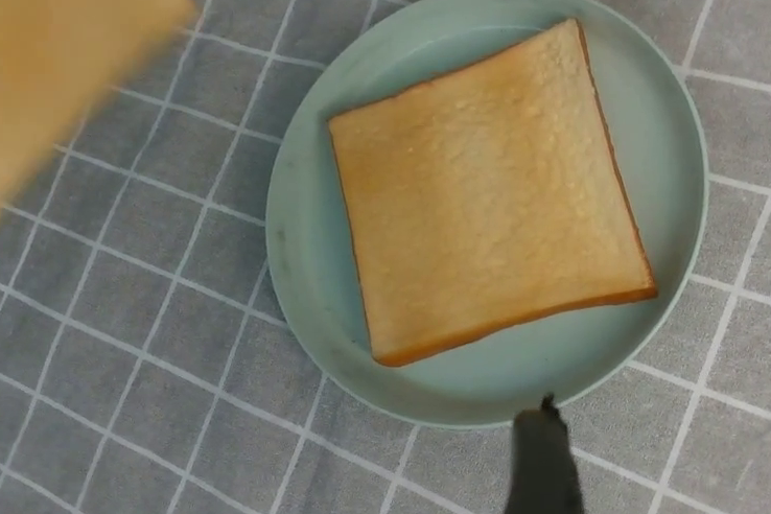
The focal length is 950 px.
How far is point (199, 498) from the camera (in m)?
0.429
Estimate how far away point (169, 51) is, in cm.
50.2
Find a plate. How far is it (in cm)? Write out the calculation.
Pixel: (466, 388)
Opposite edges: (322, 369), (650, 41)
Span in the image = √((650 − 322)² + (369 − 41)²) = 464 px
Real span ≈ 18.8 cm
Depth = focal length × real span / span in the image = 950 × 18.8 / 464 = 38.5 cm
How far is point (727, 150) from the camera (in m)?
0.369
